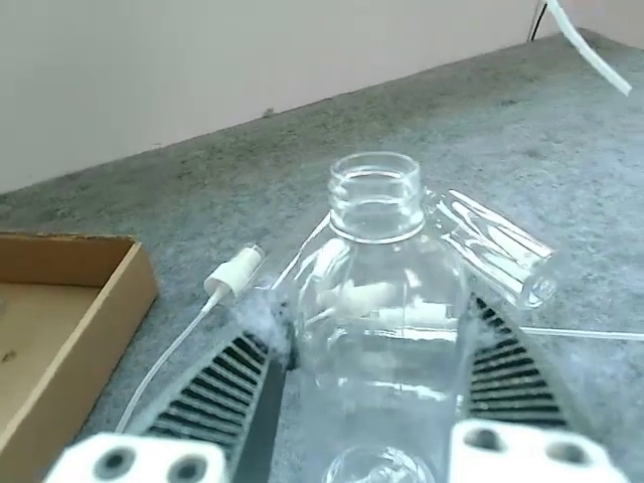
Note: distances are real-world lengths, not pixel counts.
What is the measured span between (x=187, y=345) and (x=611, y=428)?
0.715ft

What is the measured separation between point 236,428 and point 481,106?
0.460 m

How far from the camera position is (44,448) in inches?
7.91

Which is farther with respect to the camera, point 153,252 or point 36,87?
point 36,87

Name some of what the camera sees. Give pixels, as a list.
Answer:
- clear bottle (377, 303)

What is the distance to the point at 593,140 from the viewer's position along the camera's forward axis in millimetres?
405

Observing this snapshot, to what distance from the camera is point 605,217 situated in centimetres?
32.2

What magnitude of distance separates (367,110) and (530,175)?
0.613 ft

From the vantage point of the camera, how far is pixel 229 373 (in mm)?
102

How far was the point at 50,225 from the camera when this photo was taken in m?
0.363

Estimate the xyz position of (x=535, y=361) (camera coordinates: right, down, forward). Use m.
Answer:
(0.045, 0.025, 0.096)

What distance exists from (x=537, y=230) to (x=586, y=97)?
246 mm

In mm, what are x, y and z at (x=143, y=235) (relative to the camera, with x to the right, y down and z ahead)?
(-134, -3, 344)

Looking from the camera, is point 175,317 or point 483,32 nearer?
point 175,317

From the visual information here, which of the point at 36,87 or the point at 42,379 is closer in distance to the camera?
the point at 42,379

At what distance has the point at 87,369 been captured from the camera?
0.227m

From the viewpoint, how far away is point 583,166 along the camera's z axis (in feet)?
1.229

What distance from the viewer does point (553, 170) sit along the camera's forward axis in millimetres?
372
